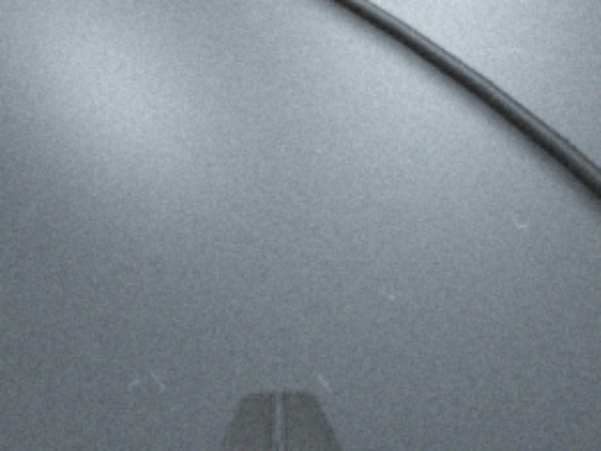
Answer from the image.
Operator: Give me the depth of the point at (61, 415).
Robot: Estimated at 17.5 cm.
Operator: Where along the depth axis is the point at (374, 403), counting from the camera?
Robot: That's 14.7 cm.
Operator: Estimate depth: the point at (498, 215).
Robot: About 15.7 cm.
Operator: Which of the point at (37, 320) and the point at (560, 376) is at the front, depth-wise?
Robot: The point at (560, 376).
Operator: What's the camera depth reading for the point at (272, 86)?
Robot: I'd say 19.9 cm.
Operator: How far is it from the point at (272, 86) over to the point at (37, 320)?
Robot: The distance is about 10.8 cm.
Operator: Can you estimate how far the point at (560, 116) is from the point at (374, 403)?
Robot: About 9.0 cm, straight-line.
